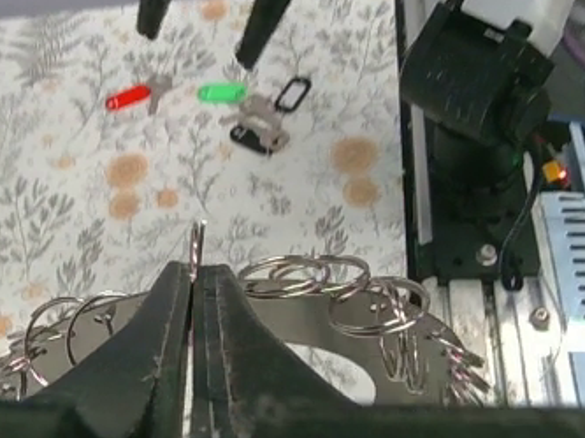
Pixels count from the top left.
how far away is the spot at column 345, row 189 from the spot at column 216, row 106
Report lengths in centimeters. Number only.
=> 15.9
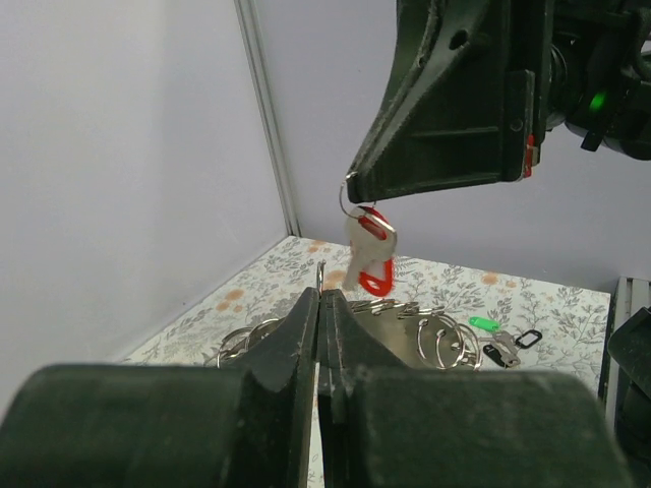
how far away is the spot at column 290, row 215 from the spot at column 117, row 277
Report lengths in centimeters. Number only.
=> 46.8
